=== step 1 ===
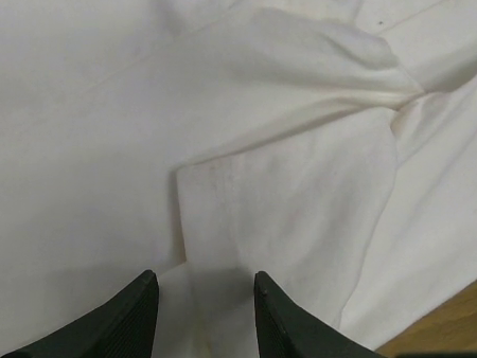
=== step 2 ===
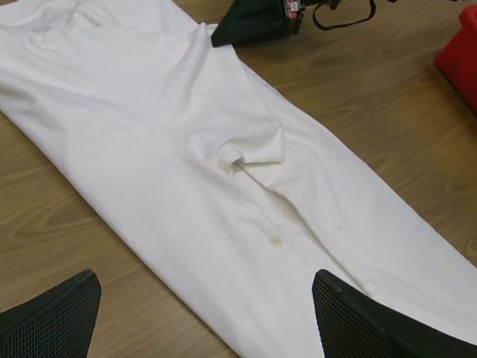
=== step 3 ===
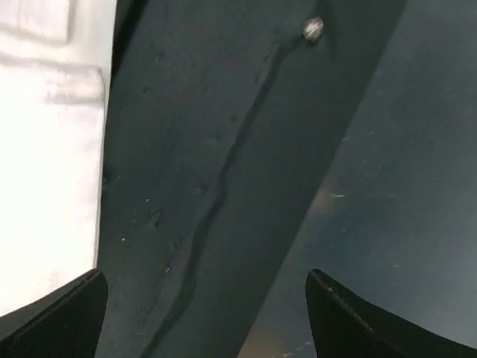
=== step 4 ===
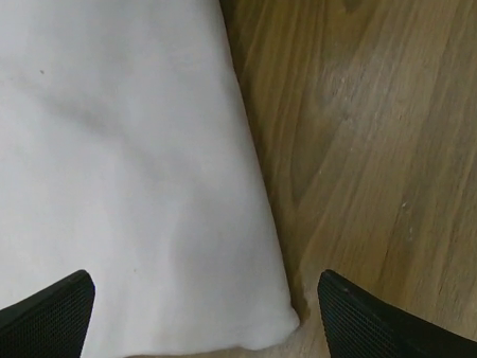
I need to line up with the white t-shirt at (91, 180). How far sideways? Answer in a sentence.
Measured sideways from the fingers, the position of the white t-shirt at (91, 180) is 62 mm to the left.

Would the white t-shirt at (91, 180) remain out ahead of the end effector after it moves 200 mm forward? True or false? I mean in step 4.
false

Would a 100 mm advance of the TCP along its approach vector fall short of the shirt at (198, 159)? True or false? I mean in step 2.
true

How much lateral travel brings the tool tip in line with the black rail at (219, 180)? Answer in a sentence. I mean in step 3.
To line the gripper up with the black rail at (219, 180), it needs to move 5 mm to the right.

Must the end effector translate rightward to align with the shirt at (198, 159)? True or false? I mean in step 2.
false

